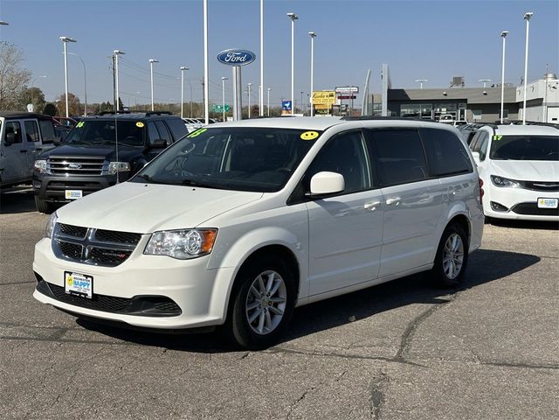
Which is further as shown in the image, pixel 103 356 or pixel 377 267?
pixel 377 267

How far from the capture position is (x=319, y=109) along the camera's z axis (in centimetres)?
6294

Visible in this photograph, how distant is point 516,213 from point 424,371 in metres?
7.30

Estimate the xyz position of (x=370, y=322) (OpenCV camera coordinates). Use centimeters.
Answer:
(83, 102, 576)

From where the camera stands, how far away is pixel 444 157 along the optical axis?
7.04 metres

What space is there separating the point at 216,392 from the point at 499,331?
2.78 metres

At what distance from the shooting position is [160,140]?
453 inches

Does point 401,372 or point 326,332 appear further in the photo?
point 326,332

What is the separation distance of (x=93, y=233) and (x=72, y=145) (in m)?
8.36

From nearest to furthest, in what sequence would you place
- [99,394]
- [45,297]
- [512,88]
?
[99,394], [45,297], [512,88]

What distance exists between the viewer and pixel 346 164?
575cm

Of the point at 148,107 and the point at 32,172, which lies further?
the point at 148,107

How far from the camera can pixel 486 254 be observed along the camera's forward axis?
9203 millimetres

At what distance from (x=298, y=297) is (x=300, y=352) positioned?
49cm

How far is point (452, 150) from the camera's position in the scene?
7238 mm

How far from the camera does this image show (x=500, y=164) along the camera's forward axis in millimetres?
11891

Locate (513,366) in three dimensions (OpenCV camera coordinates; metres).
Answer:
(1.76, 1.17, 4.77)

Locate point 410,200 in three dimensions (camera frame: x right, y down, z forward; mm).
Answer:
(1297, -91, 6258)

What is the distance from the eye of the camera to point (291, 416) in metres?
3.85

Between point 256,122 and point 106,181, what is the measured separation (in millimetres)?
5956

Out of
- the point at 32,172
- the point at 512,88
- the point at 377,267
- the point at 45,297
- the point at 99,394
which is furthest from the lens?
the point at 512,88

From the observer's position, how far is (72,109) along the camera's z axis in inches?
3135

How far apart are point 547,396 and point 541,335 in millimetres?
1403
